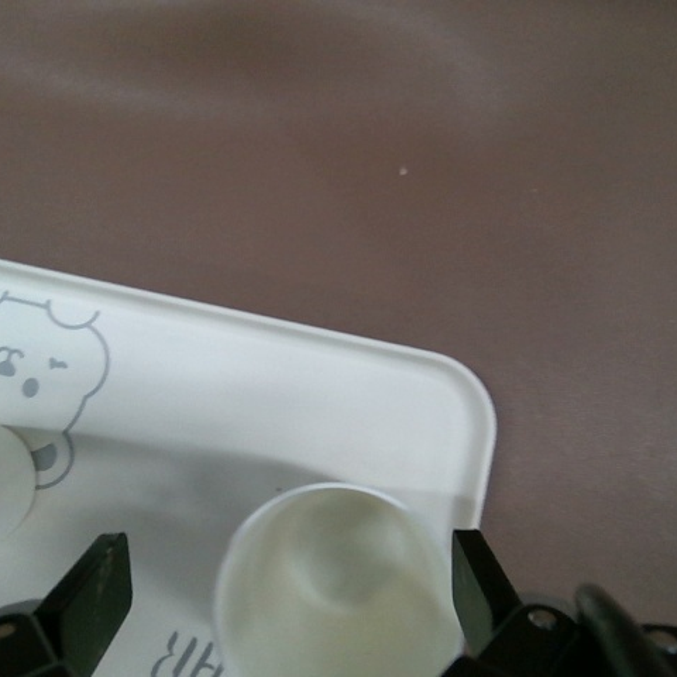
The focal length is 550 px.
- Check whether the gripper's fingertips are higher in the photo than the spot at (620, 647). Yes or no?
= Yes.
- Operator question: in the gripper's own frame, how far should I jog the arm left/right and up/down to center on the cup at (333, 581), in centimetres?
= 1.5 right, 5.6 down
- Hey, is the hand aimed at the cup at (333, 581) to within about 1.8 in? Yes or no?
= No.
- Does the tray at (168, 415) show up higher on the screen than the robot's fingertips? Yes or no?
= Yes.
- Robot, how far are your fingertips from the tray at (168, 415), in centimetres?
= 11.7
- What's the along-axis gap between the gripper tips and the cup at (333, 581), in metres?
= 0.072
